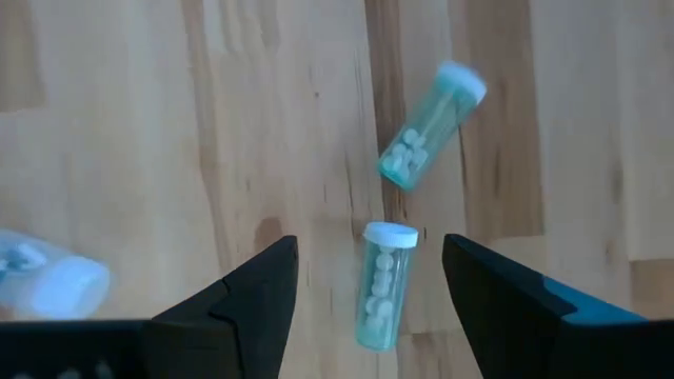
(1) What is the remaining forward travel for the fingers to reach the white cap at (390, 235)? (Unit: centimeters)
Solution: 5.8 cm
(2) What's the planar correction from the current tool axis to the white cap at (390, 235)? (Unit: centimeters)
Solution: right: 1.3 cm, then down: 2.6 cm
